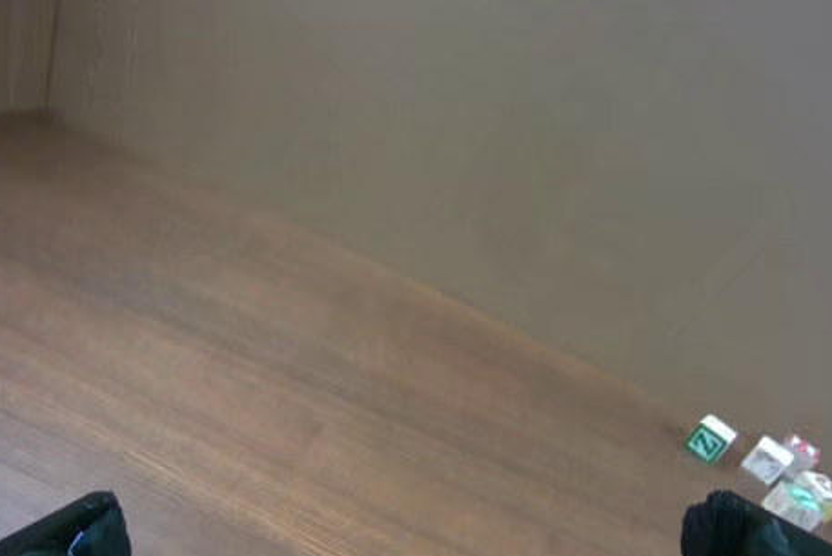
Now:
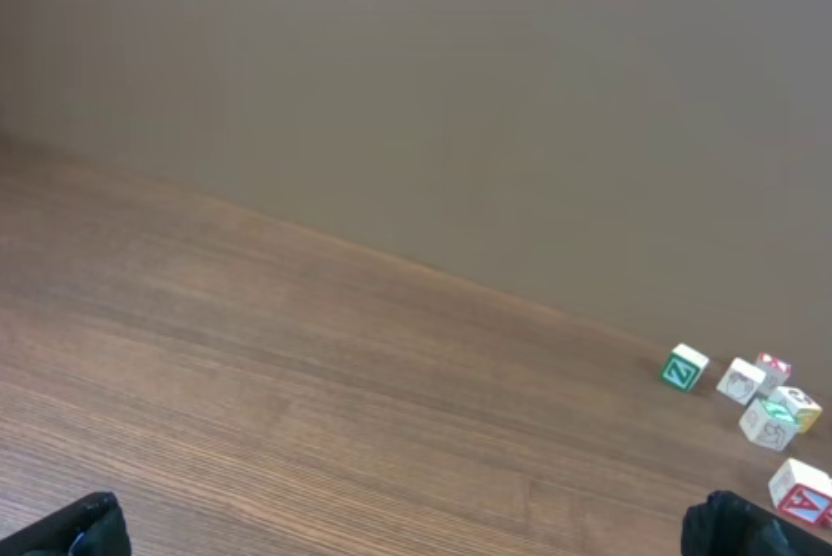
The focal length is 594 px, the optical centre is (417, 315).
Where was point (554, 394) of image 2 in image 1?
[579, 450]
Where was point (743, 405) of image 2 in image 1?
[768, 486]
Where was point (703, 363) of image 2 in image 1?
[731, 437]
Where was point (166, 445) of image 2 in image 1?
[203, 453]
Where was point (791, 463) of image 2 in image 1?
hidden
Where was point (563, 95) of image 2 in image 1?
[620, 157]
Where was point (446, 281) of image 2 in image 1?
[482, 322]
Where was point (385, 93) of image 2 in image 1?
[446, 134]
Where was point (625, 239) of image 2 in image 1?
[664, 303]
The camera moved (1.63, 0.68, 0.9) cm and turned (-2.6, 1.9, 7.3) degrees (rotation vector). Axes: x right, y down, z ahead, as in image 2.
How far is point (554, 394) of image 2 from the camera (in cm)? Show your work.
Same point in image 1: (579, 450)
Lens distortion: small
Without the rotation = (579, 450) rotated by (2.6, -1.9, -7.3) degrees = (571, 401)
Disparity in x = 571 − 554 = 17 px
Pixels from centre = 571 − 417 = 154 px
Depth = (focal length × move right − pixels from centre × move ahead) ÷ disparity = (594 × 1.63 − 154 × 0.9) ÷ 17 = (968.22 − 138.6) ÷ 17 = 829.62 ÷ 17 = 48.8 cm
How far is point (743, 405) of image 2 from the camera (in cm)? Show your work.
Same point in image 1: (768, 486)
Lens distortion: small
Without the rotation = (768, 486) rotated by (2.6, -1.9, -7.3) degrees = (755, 411)
Disparity in x = 755 − 743 = 12 px
Pixels from centre = 755 − 417 = 338 px
Depth = (focal length × move right − pixels from centre × move ahead) ÷ disparity = (594 × 1.63 − 338 × 0.9) ÷ 12 = (968.22 − 304.2) ÷ 12 = 664.02 ÷ 12 = 55.3 cm
